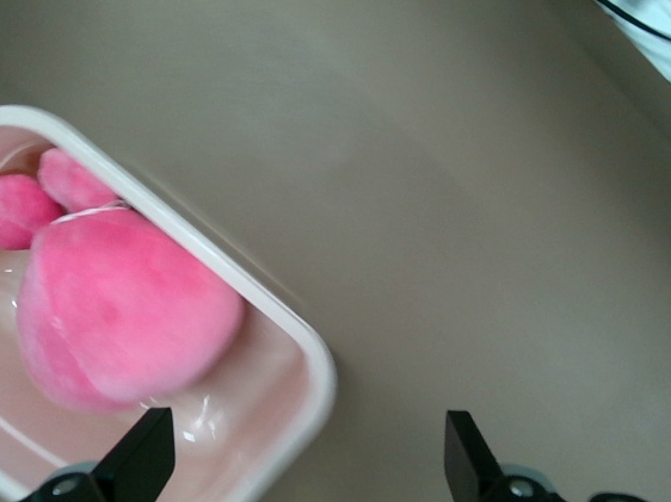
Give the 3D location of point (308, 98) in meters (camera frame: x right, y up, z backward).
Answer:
(-0.026, 0.151, -0.457)

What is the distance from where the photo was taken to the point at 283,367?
1.558 ft

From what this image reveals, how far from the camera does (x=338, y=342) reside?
0.480 meters

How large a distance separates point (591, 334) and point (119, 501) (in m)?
0.507

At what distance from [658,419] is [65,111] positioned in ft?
2.318

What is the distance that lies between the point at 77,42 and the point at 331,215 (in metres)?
0.290

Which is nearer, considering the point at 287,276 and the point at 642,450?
the point at 287,276

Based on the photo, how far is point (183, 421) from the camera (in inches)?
18.73

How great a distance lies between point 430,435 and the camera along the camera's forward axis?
19.52 inches

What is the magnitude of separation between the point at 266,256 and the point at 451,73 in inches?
10.34

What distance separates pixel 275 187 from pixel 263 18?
0.535ft

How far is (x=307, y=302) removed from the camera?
0.474 m

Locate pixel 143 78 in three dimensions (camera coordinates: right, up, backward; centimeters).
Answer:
(-18.3, 16.6, -44.5)

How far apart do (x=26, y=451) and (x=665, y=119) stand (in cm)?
67.4

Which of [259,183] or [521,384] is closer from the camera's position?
[259,183]

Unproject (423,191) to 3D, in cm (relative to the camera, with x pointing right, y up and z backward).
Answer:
(9.0, 6.1, -47.2)

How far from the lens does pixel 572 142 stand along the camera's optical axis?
0.476 meters

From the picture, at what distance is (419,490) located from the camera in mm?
501

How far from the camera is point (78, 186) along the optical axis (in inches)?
14.76

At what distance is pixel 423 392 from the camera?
1.610 feet

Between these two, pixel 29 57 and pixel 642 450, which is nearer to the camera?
pixel 29 57
